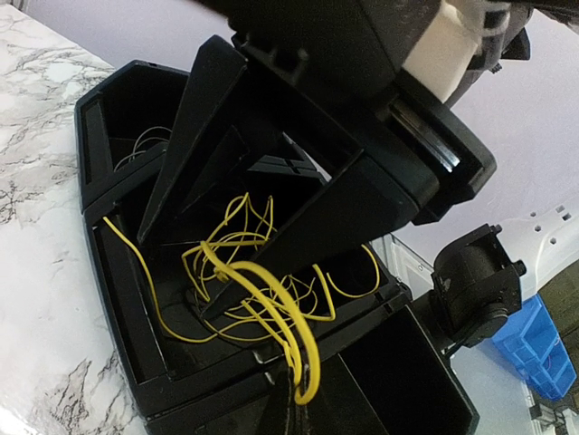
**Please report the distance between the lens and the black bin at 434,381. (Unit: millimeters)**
185 millimeters.

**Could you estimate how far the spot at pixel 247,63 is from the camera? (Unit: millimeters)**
81 millimeters.

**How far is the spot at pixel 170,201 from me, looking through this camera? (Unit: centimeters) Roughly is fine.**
10 centimeters.

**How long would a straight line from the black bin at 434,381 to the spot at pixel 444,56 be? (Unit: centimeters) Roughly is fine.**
20 centimeters.

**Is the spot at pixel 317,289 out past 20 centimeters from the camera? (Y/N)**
Y.

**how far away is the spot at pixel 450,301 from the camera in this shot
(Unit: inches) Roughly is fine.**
9 inches.

